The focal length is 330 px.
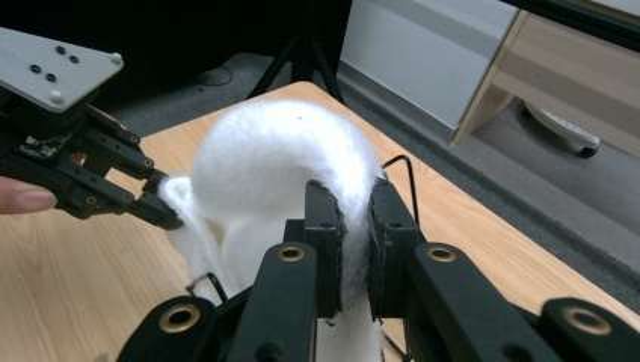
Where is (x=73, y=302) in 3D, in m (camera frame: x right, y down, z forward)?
(-0.235, 0.116, 0.311)

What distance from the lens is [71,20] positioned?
3.619 ft

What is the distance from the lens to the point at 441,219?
432 millimetres

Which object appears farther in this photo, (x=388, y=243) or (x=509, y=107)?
(x=509, y=107)

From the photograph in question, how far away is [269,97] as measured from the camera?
0.57 metres

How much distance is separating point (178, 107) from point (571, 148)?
6.056 ft

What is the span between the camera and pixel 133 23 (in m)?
1.23

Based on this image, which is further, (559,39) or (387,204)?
(559,39)

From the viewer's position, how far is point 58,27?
109.4 cm

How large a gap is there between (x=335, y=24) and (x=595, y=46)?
2.982 feet

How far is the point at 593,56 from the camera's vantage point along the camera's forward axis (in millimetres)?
998

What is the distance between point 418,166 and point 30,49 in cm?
44.8

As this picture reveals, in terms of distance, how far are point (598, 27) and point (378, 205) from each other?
93.4cm

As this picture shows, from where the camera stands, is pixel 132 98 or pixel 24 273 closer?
pixel 24 273

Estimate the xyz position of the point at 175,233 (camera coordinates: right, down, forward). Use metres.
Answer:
(-0.114, 0.041, 0.261)

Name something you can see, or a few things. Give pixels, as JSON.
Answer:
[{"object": "cloth", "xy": [280, 165]}]

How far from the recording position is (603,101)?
102.8cm

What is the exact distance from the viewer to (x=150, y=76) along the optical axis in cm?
141.7
